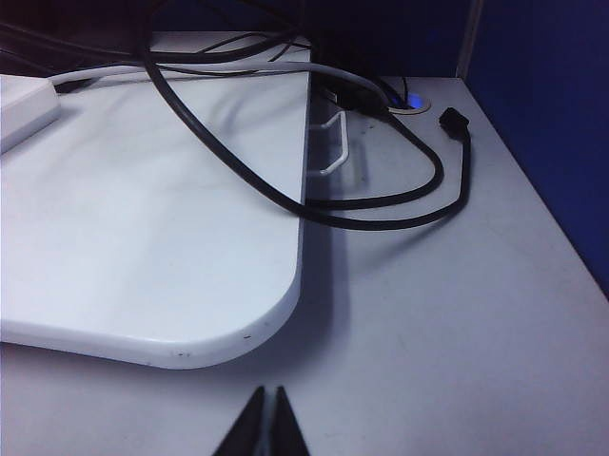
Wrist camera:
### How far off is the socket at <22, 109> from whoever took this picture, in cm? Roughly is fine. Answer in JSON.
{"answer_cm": 29}

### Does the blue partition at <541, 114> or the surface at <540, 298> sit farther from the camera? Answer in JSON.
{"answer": "blue partition at <541, 114>"}

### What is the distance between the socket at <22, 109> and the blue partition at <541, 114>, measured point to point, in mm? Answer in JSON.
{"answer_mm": 399}

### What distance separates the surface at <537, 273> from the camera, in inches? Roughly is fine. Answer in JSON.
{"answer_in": 12}

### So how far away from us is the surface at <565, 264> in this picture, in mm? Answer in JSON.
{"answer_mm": 301}

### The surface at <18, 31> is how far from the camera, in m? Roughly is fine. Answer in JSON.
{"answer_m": 0.37}

